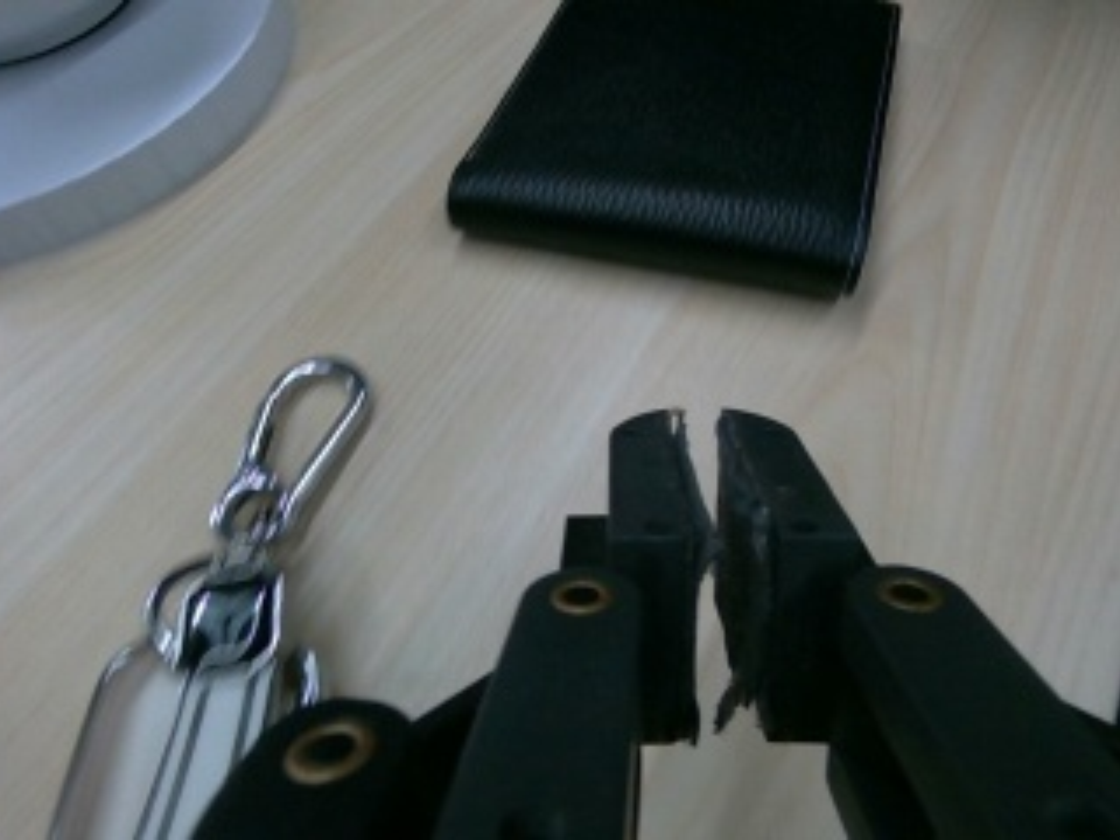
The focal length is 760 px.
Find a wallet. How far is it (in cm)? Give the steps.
Pixel: (677, 148)
Edge pixels: (510, 88), (875, 154)
Size in pixels = sqrt((875 - 510)**2 + (154 - 88)**2) = 371 px
Actual size ~ 9.2 cm
Depth = focal length * actual size / size in pixels = 760 * 9.2 / 371 = 18.8 cm
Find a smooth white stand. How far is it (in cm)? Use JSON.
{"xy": [50, 141], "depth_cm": 18.9}
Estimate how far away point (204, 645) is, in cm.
11.7
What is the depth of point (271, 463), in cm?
15.6
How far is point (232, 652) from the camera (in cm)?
11.7
